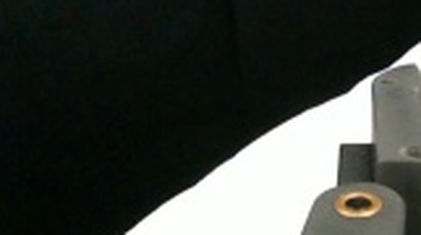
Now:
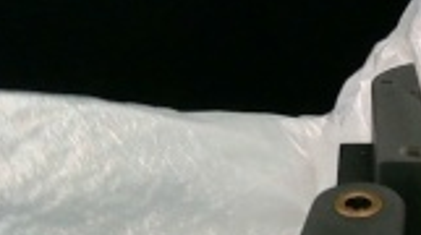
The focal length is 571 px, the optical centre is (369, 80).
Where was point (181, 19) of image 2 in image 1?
[156, 51]
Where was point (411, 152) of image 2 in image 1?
on the gripper
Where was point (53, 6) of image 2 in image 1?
[33, 26]
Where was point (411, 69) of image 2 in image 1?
on the gripper
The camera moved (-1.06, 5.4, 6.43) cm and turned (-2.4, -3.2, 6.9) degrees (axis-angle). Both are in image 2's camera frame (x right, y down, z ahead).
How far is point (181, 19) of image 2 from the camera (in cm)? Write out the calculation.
Same point in image 1: (156, 51)
Lens distortion: small
Corrected for the turn = (156, 51) rotated by (2.4, 3.2, -6.9) degrees = (188, 51)
Disparity in y = 51 - 19 = 32 px
Pixels from centre = 51 - 80 = -29 px
Depth = (focal length * move down - pixels from centre * move ahead) / disparity = (571 * 5.4 - (-29) * 6.43) / 32 = (3083.4 - (-186.47)) / 32 = 3269.87 / 32 = 102.2 cm
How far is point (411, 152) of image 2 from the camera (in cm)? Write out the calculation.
Same point in image 1: it moves with the camera, so can't triangulate
Depth by eye ~ 8.4 cm
